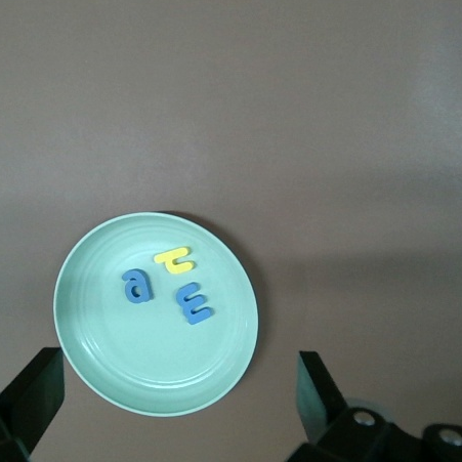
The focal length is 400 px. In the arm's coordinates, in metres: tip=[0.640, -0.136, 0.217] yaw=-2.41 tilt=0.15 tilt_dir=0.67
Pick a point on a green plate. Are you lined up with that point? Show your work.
Green plate: at (156, 364)
Going straight down, the gripper lands at: (228, 269)
Gap right in the picture ≈ -0.076 m
Gap up in the picture ≈ -0.100 m
Picture right, in the arm's axes = (cos(yaw), sin(yaw)) = (cos(-2.41), sin(-2.41)) = (-0.744, -0.668)
Picture up, in the arm's axes = (-sin(yaw), cos(yaw)) = (0.668, -0.744)
Move = gap right × picture right + gap up × picture up = -0.076 × (-0.744, -0.668) + (-0.100) × (0.668, -0.744) = (-0.010, 0.125) m
Target = tip + move = (0.640, -0.136) + (-0.010, 0.125) = (0.630, -0.011) m
Length of the move = √((-0.010)² + 0.125²) = 0.125 m
Lined up (within 0.02 m)? 0.125 ≥ 0.02, so no
